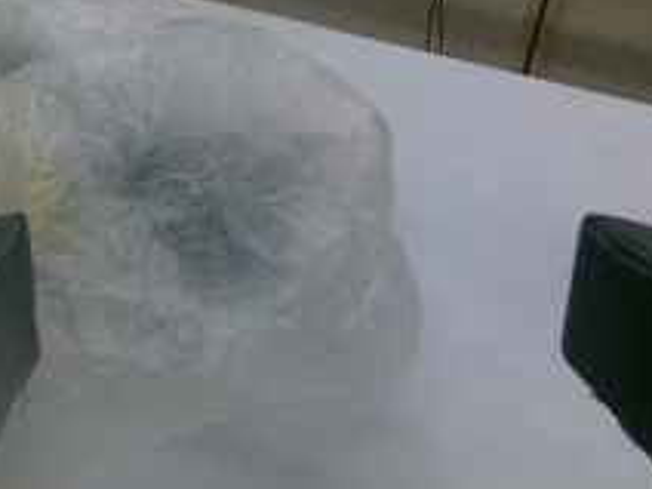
### Not the pixel distance, the real one: how far is the surface at (481, 53) from the surface at (555, 182) in centimetres? Leave out the unit.
129.9

### Not the pixel distance, the real one: how far is the surface at (465, 312) from the surface at (413, 13) in centimetres? Leave out the unit.
143.1

### Not the pixel distance, the real one: how far is the surface at (558, 450) from the surface at (435, 219) in centimetres? Leave out the unit.
12.7

### Guess how far the surface at (555, 182) is from the lens. (Unit: centimetres) Leave out the unit.
36.4

### What depth would a depth sensor at the camera report for the surface at (465, 312) in centimetres? Leave out the unit.
27.2

### Depth-wise, which is further back, the surface at (413, 13) or the surface at (505, 219)?
surface at (413, 13)

### What is the distance between the camera and the surface at (558, 450) in centimetres? Leave out the unit.
22.3

### What distance separates the surface at (435, 219) from the camera in centimetres? Leave out the unit.
32.3

